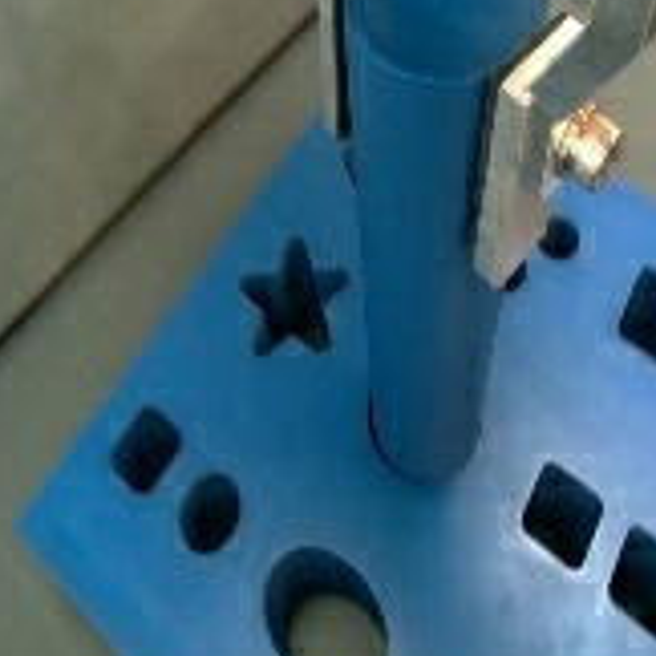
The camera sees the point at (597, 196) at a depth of 26.4 cm.
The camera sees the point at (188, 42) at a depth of 37.1 cm.
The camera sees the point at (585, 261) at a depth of 25.2 cm.
